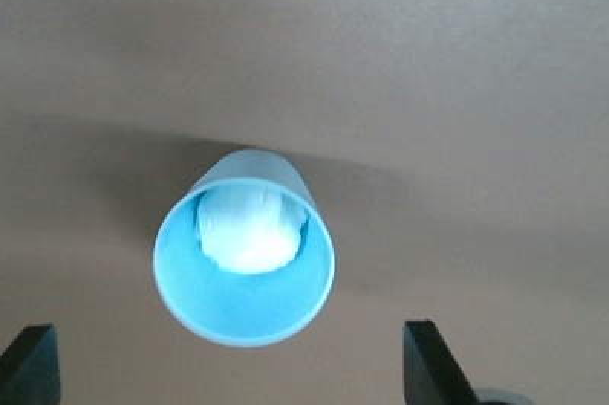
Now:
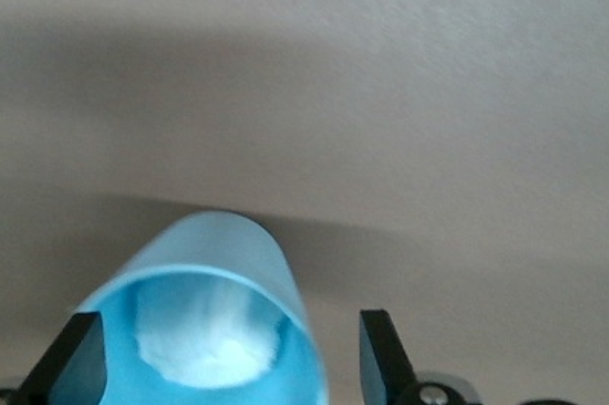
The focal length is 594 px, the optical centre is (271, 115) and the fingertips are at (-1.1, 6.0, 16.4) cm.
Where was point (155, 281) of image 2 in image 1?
[215, 193]
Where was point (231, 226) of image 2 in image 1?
[269, 160]
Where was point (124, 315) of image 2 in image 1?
[192, 220]
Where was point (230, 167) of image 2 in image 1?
[271, 115]
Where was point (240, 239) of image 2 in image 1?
[281, 168]
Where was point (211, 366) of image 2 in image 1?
[253, 257]
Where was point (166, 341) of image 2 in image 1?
[222, 238]
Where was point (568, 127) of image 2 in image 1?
[539, 103]
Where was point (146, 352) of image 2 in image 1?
[206, 247]
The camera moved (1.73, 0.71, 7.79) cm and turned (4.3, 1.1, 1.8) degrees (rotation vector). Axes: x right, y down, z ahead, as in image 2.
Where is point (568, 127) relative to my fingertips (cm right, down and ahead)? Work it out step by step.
In image 1: (539, 103)
Lens distortion: small
With the camera's turn undone = (539, 103) rotated by (-4.3, -1.1, -1.8) degrees = (526, 139)
Shift in x = 526 − 568 = -42 px
Pixels from centre = 526 − 271 = 255 px
Depth = (focal length × move right − pixels from centre × move ahead) / shift = (594 × 1.73 − 255 × 7.79) / (-42) = (1027.62 − 1986.45) / (-42) = -958.83 / (-42) = 22.8 cm
Right of the camera = (x − centre x) × depth / focal length = (568 − 271) × 22.8 / 594 = 11.4 cm
Down from the camera = (y − centre y) × depth / focal length = (127 − 115) × 22.8 / 594 = 0.5 cm
Offset = (right, down, depth) − fingertips = (11.4, 0.5, 22.8) − (-1.1, 6.0, 16.4) = (12.5, -5.5, 6.4) cm
Between the fingers? no
